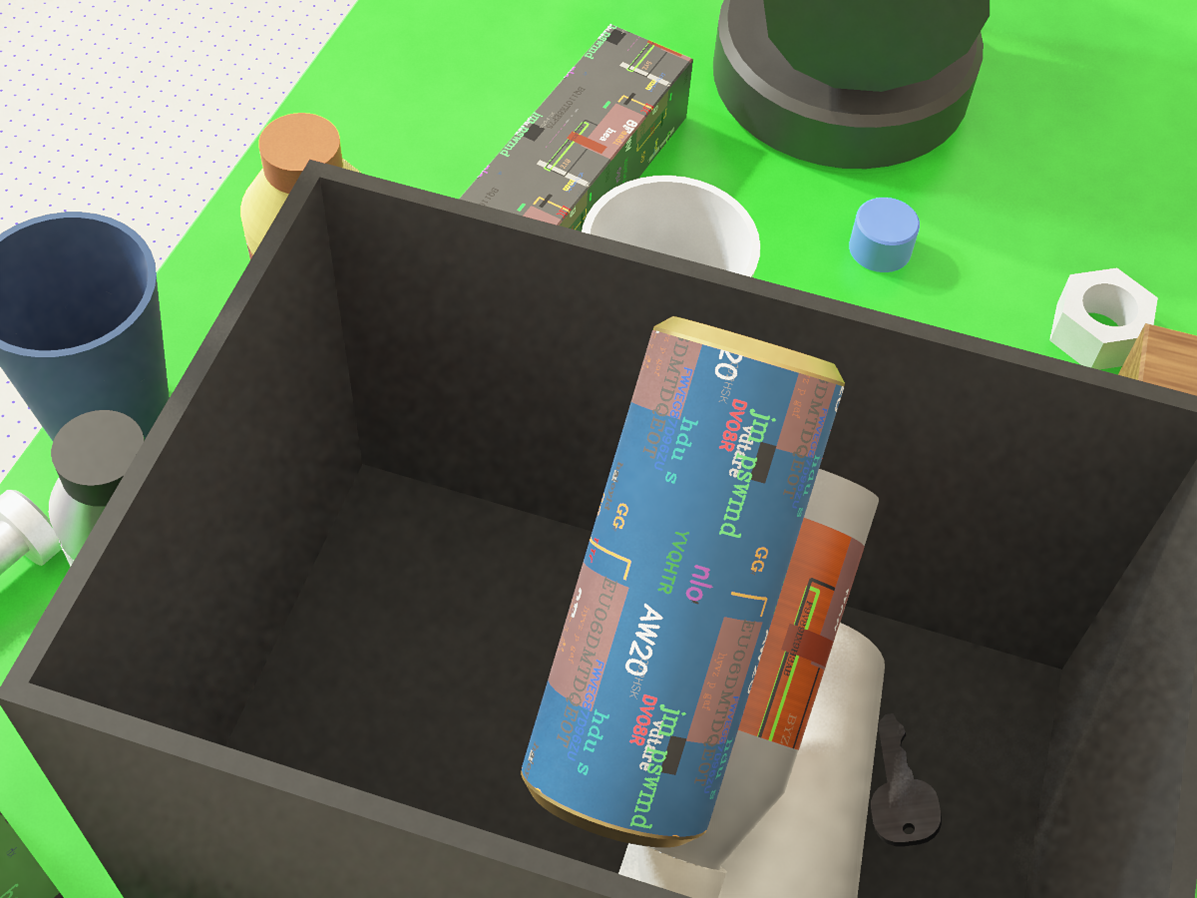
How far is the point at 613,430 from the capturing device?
1.871ft

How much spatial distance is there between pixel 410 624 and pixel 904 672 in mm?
189

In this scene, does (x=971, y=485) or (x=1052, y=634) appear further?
(x=1052, y=634)

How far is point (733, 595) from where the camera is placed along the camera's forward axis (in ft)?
1.322

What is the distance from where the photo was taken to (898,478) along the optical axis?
0.540m

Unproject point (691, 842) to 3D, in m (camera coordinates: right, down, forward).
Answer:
(0.027, 0.113, 0.455)

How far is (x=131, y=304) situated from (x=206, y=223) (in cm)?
9.9

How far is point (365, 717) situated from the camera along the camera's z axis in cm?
58.3

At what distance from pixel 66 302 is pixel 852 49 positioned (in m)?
0.354

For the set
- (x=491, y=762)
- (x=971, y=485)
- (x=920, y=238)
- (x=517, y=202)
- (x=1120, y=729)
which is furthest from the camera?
(x=920, y=238)

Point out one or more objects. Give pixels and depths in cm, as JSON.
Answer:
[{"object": "can", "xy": [679, 583], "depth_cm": 40.0}, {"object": "nut", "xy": [1109, 302], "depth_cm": 70.2}]

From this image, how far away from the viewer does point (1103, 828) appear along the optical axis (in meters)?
0.470

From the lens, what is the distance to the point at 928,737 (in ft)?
1.928

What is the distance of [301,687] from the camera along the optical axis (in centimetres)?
58.9

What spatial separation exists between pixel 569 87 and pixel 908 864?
0.372 meters

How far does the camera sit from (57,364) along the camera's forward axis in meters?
0.569

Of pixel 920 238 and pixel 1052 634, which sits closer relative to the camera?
pixel 1052 634

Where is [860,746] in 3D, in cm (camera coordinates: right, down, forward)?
(8.7, 9.9, 52.4)
